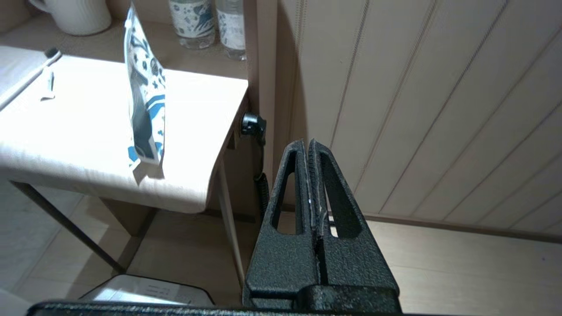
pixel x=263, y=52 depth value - 45.2 cm
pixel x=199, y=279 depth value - 99.7 cm
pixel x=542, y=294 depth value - 97.9 cm
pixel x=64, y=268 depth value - 100.2 cm
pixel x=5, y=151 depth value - 36.3 cm
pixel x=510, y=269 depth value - 102.7 cm
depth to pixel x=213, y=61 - 50.0 cm
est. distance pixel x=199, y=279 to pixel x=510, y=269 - 113.7 cm
